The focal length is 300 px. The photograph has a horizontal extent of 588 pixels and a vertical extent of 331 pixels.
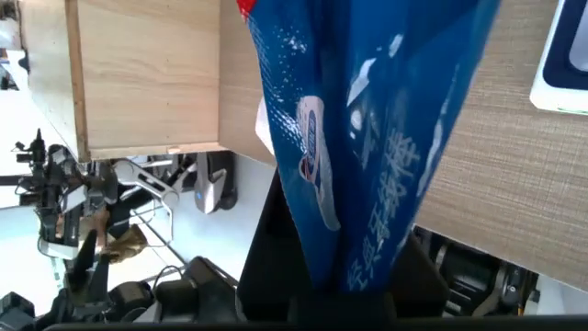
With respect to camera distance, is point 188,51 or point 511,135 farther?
point 188,51

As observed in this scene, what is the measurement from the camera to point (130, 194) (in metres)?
2.48

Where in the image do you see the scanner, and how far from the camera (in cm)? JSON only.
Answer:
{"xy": [564, 64], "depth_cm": 19.4}

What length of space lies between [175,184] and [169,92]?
1400mm

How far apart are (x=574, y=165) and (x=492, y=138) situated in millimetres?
60

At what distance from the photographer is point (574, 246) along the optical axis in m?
0.24

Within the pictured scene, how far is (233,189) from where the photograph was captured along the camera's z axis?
1.93 m

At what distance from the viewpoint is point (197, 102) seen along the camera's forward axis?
615 mm

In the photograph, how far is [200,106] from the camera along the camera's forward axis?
0.62 meters

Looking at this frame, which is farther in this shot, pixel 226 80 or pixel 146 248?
pixel 146 248

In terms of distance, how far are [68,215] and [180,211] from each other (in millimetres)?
1371

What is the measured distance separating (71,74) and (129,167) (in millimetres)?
1234

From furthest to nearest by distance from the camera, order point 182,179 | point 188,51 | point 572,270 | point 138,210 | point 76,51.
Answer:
point 138,210, point 182,179, point 188,51, point 76,51, point 572,270

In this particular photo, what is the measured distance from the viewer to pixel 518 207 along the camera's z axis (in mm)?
265

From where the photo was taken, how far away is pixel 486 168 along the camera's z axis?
28.1 centimetres

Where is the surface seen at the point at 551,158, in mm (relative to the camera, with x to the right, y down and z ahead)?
(213, -4, 246)

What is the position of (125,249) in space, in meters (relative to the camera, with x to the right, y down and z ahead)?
(-1.424, 0.727, 2.507)

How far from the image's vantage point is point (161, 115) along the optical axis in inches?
22.57
